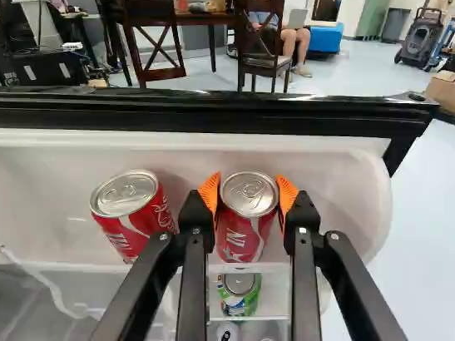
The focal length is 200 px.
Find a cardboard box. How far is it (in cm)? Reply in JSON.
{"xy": [451, 89], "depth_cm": 190.7}
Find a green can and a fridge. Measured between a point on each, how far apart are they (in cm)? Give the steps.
Green can: pixel (238, 289), depth ≈ 27.3 cm
Fridge: pixel (51, 141), depth ≈ 16.5 cm
Offset across the image ≈ 25.1 cm
Depth offset = 27.3 − 16.5 = 10.8 cm
Distance = √(offset across the image² + depth offset²) = √(25.1² + 10.8²) = 27.3 cm
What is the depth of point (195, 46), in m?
3.506
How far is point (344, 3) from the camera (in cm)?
560.4
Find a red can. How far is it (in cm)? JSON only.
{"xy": [129, 203], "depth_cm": 16.4}
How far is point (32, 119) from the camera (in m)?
0.157
